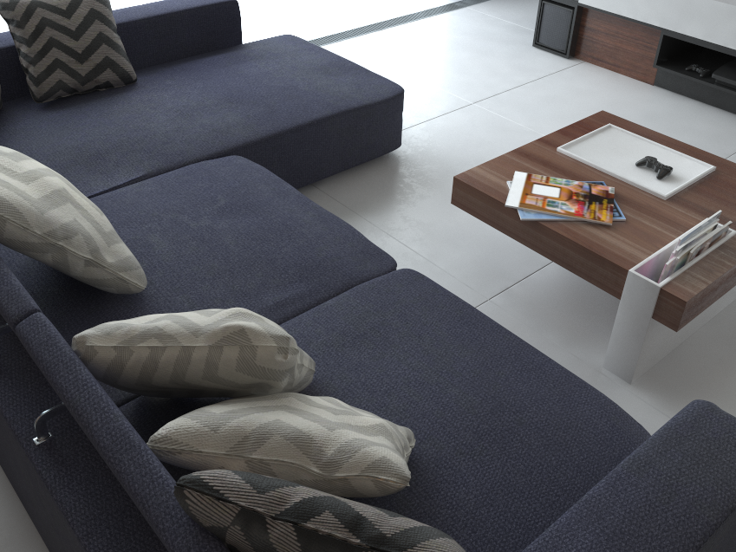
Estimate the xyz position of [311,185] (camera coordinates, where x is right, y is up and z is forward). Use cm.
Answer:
(-22, 35, 298)

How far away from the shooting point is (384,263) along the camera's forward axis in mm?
2101

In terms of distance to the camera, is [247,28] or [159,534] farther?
[247,28]

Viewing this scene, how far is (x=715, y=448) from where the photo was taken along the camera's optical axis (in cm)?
133

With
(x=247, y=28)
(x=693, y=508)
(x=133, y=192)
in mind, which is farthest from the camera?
(x=247, y=28)

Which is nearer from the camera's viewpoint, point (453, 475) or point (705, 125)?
point (453, 475)

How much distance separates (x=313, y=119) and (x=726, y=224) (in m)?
1.43

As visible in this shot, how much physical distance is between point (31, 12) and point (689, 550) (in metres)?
2.65

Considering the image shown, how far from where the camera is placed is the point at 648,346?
2.11 m

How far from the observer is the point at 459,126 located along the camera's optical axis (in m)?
3.45

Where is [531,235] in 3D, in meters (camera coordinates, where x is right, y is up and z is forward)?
(0.48, 0.12, 2.23)

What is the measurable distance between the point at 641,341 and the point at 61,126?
1989mm

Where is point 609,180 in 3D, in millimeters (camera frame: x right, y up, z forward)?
(759, 300, 2394)

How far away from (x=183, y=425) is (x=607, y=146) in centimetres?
187

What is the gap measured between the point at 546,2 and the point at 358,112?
5.89 feet

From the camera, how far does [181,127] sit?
263 cm

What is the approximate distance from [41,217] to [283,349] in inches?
26.8

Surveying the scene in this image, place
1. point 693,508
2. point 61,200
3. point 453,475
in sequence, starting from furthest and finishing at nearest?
point 61,200 → point 453,475 → point 693,508

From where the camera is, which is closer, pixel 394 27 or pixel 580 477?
pixel 580 477

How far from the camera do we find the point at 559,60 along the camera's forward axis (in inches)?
163

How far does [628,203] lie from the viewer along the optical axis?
229 centimetres

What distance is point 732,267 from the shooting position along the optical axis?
204cm

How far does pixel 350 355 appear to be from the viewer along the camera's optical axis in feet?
5.81
